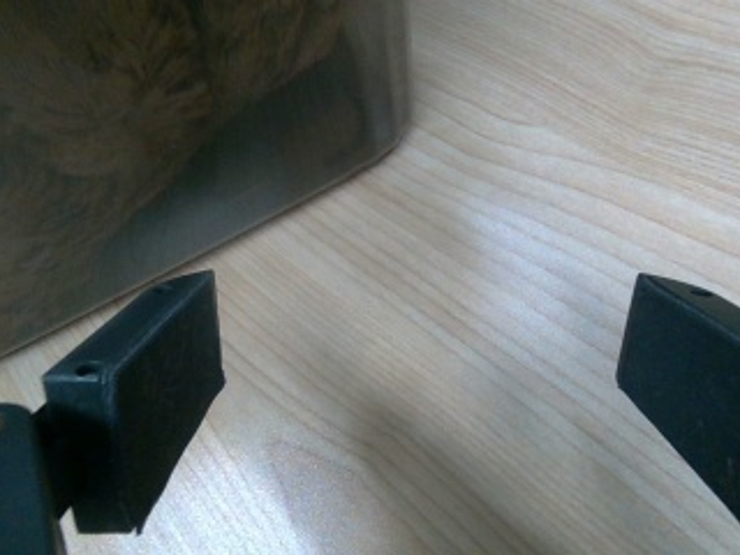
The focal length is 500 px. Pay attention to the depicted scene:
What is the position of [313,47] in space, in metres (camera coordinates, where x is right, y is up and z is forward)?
(-0.014, 0.059, 0.128)

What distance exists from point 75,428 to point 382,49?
0.398ft

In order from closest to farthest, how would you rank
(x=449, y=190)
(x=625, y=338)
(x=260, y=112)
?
(x=625, y=338), (x=260, y=112), (x=449, y=190)

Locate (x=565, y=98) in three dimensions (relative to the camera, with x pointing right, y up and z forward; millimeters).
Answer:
(67, 62, 173)

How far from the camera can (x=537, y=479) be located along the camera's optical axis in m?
0.120

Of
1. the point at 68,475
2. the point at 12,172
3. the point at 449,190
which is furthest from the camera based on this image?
the point at 449,190

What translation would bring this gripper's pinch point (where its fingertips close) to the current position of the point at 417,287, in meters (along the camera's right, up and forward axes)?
(0.006, 0.003, 0.038)

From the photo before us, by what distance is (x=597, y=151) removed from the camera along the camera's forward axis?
6.30 inches

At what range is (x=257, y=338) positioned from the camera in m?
0.154

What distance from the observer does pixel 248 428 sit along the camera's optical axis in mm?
141

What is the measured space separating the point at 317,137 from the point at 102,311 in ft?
0.312

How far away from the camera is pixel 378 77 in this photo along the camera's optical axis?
14.8cm

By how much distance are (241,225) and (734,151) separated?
15.5cm

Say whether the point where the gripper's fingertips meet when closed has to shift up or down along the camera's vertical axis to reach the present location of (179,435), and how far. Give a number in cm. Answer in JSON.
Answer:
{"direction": "down", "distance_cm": 1.9}

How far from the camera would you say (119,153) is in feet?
0.412

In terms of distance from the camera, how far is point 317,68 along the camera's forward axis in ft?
0.438

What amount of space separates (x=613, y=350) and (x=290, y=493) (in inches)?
3.63

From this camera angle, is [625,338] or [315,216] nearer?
[625,338]

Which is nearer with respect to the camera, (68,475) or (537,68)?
(68,475)

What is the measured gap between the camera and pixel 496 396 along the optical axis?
0.431 feet

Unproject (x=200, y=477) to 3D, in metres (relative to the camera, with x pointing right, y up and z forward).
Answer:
(-0.047, -0.055, 0.137)

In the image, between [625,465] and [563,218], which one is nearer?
[625,465]

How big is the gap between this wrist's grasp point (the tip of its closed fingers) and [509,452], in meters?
0.047

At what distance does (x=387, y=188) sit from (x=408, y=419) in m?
0.078

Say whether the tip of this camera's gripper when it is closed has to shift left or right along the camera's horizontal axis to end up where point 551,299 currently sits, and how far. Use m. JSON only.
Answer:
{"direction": "right", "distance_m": 0.042}

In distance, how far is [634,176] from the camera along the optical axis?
0.153m
